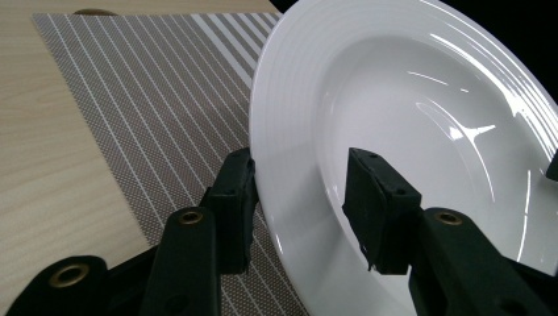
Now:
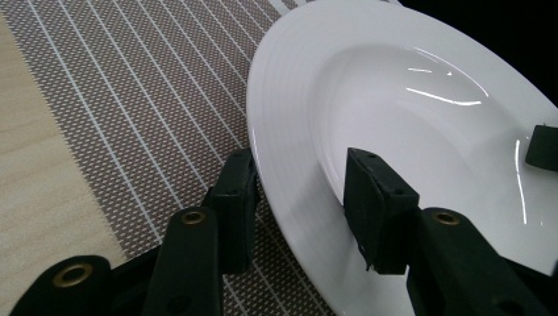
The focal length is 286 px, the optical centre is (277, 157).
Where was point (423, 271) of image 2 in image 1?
on the gripper
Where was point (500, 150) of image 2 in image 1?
hidden
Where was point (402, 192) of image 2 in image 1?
on the gripper
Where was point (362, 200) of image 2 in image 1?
on the gripper
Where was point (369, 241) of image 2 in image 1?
on the gripper
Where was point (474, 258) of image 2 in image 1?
on the gripper
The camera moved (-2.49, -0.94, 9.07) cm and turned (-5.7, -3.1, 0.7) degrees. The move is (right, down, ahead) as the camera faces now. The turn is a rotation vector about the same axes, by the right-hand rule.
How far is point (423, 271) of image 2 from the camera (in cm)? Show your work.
Same point in image 1: it moves with the camera, so can't triangulate
Estimated depth ~ 6.9 cm
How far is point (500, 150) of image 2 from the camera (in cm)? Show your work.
Same point in image 1: hidden, so can't triangulate
Estimated depth ~ 18.5 cm
